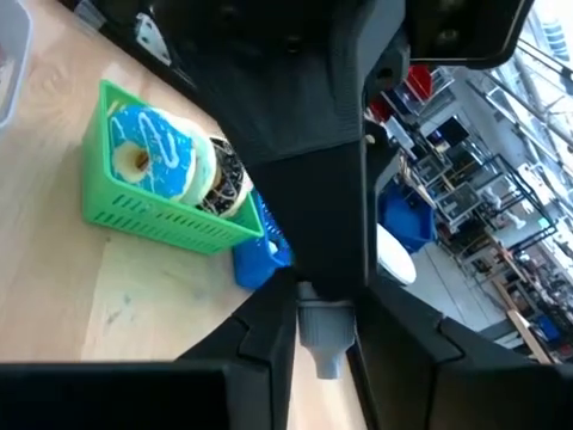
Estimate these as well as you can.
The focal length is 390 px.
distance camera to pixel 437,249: 5180mm
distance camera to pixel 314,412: 349mm
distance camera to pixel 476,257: 5064mm
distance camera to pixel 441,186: 5216mm
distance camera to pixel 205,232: 326mm
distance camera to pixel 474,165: 5030mm
